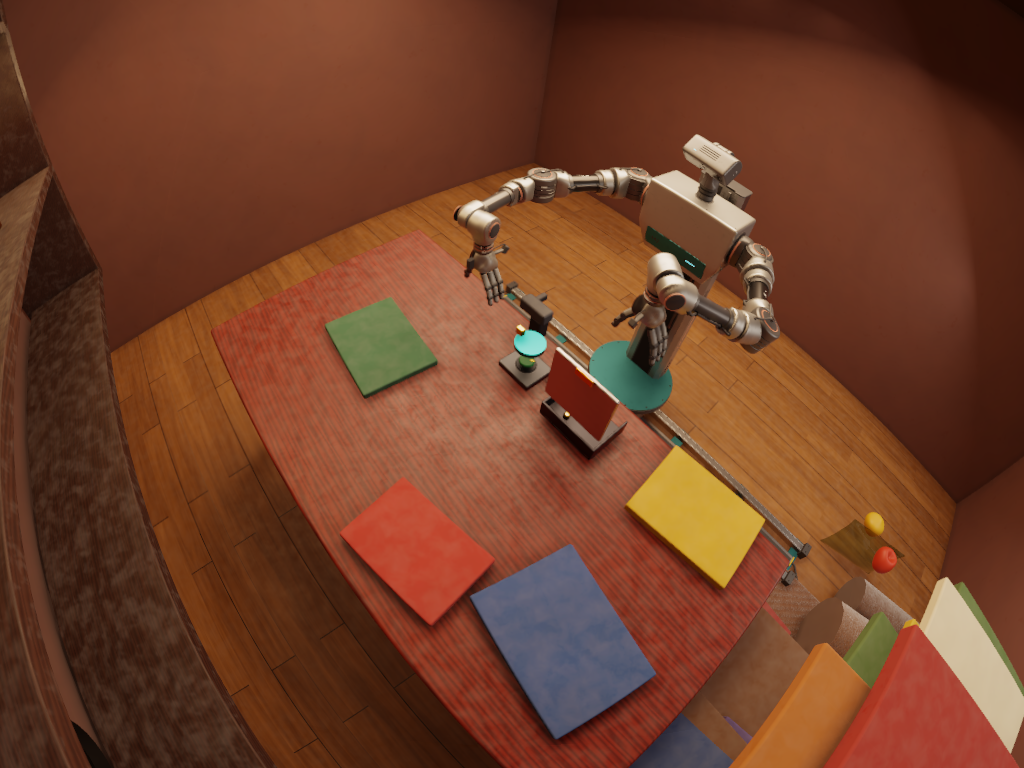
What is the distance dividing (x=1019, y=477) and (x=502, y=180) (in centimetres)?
453.0

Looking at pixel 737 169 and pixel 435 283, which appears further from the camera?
pixel 435 283

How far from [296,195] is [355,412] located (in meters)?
2.060

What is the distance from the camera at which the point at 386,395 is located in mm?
1404

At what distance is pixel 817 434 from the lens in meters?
2.405

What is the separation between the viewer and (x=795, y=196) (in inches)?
92.31

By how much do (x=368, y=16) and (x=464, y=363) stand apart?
7.504 feet

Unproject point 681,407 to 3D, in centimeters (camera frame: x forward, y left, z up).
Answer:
(242.4, -93.5, -13.0)

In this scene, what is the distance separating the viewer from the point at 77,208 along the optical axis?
1559mm

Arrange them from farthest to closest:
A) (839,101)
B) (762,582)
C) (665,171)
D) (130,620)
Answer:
(665,171) > (839,101) > (762,582) > (130,620)

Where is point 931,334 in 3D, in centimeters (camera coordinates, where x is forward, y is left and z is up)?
(198.2, -257.0, 30.3)

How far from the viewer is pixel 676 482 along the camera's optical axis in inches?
50.55

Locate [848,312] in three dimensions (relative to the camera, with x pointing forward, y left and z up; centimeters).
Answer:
(242.3, -219.5, 46.6)

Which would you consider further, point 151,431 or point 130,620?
point 151,431

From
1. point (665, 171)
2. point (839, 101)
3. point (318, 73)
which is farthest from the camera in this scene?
point (665, 171)

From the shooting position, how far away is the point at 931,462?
226.1 cm

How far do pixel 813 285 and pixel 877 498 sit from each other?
1439 mm

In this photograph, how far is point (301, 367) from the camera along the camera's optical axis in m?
1.433

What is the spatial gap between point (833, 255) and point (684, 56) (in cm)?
161.4

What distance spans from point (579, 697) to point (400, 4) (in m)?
3.389

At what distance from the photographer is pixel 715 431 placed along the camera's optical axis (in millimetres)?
2349

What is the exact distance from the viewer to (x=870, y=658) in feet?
2.275

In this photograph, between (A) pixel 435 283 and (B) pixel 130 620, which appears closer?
(B) pixel 130 620
